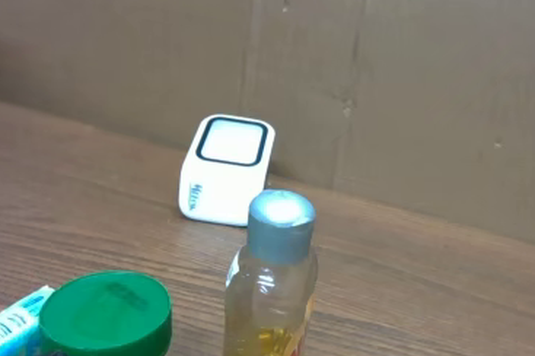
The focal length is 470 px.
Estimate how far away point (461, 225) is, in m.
0.618
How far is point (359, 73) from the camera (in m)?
0.596
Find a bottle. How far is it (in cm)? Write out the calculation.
Pixel: (274, 269)
Opposite edges: (225, 325), (303, 336)
Span in the image = √((303 − 225)² + (336 − 325)²) = 79 px
Physical span ≈ 3.9 cm
Distance from the camera = focal length × physical span ÷ span in the image = 470 × 3.9 ÷ 79 = 23.2 cm
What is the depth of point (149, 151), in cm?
67.8
